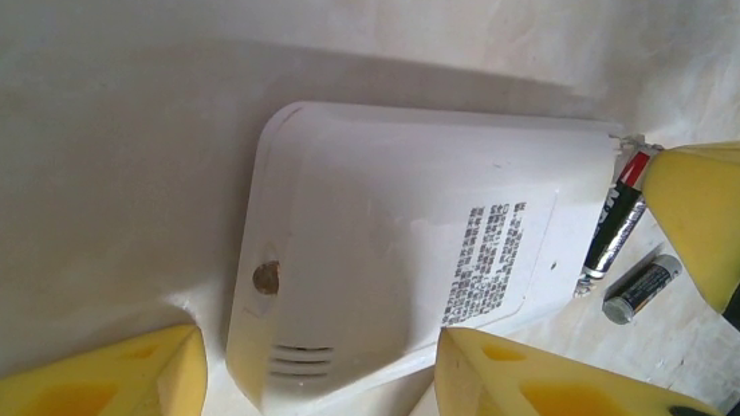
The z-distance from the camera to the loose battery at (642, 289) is 0.201 m.
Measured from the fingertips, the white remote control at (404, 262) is 0.022 m away.
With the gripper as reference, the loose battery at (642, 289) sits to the right.
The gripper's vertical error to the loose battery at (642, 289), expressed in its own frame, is 0.061 m down.
